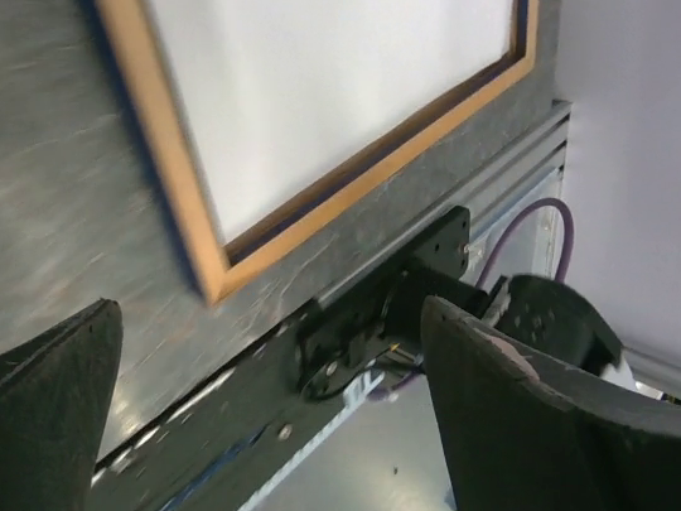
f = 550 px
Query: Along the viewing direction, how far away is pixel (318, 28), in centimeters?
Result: Approximately 28.8 cm.
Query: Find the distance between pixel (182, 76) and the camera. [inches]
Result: About 9.2 in.
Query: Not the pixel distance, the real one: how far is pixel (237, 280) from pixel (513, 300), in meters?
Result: I get 0.168 m.
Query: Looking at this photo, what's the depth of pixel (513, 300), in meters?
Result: The depth is 0.341 m.
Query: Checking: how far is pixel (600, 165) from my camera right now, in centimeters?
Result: Roughly 59.9 cm from the viewpoint.
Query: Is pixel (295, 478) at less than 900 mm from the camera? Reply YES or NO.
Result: YES.
